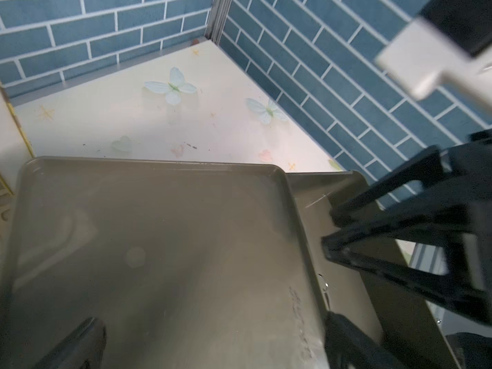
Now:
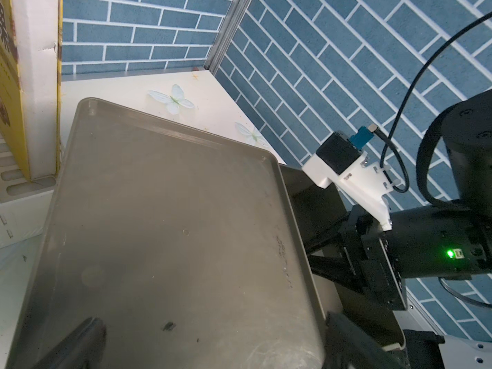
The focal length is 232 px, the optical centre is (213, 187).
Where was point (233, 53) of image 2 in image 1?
[236, 13]
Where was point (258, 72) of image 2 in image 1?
[267, 31]
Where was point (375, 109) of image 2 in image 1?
hidden
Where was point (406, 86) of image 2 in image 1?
hidden
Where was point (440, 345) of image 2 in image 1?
out of view
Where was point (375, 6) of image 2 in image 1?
out of view
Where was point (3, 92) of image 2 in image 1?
out of view
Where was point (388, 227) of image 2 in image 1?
moved
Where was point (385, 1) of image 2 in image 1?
out of view
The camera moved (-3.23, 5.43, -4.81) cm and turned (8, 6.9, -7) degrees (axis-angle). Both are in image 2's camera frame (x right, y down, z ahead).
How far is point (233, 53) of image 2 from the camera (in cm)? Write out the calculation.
Same point in image 1: (236, 13)
Lens distortion: small, but non-square pixels can throw off triangulation
Depth by eye ≈ 72.0 cm
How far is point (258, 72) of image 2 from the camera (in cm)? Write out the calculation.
Same point in image 1: (267, 31)
Lens distortion: small, but non-square pixels can throw off triangulation
Depth by eye ≈ 68.7 cm
